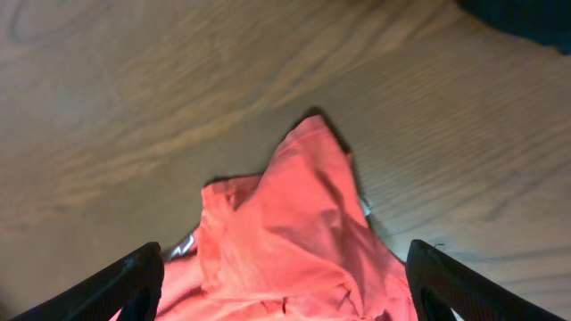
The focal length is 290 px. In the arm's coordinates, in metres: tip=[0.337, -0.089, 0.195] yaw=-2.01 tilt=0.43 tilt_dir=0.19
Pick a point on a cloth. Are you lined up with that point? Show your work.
Cloth: pixel (292, 262)
Where the gripper would land: (334, 180)
Offset right in the image ≈ -0.035 m
Offset up in the image ≈ -0.077 m
Image right, in the arm's axes = (cos(yaw), sin(yaw)) = (cos(-2.01), sin(-2.01)) = (-0.425, -0.905)
Image up, in the arm's axes = (-sin(yaw), cos(yaw)) = (0.905, -0.425)
Move = offset right × image right + offset up × image up = -0.035 × (-0.425, -0.905) + (-0.077) × (0.905, -0.425) = (-0.055, 0.064) m
Target = tip + move = (0.337, -0.089) + (-0.055, 0.064) = (0.282, -0.025) m
Distance to move = √((-0.055)² + 0.064²) = 0.084 m
Lined up (within 0.02 m)? 0.084 ≥ 0.02, so no
